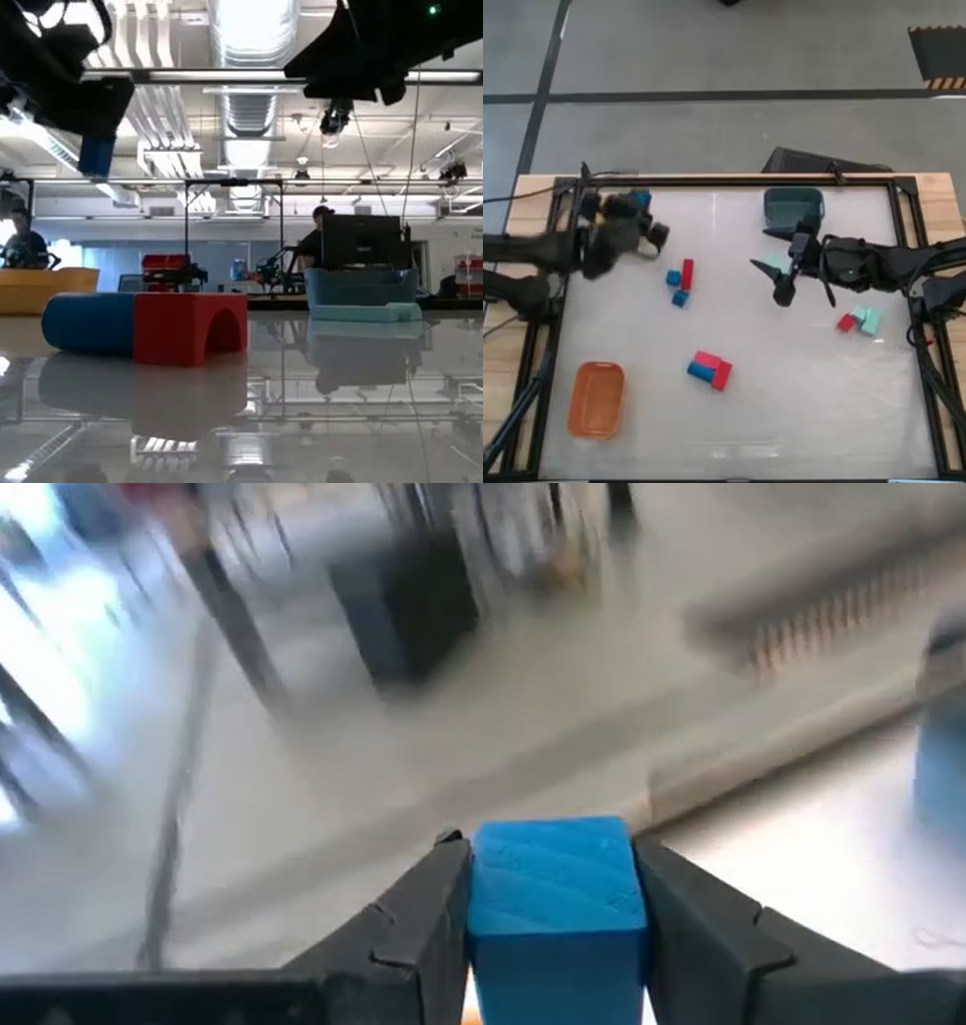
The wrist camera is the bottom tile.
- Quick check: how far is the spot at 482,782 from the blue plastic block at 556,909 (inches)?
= 73
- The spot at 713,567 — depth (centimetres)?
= 272
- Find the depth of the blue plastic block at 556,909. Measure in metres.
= 0.09
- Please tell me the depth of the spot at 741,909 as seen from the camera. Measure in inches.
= 3
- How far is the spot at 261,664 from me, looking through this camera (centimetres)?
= 320
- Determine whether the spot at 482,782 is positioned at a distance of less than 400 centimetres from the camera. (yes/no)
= yes
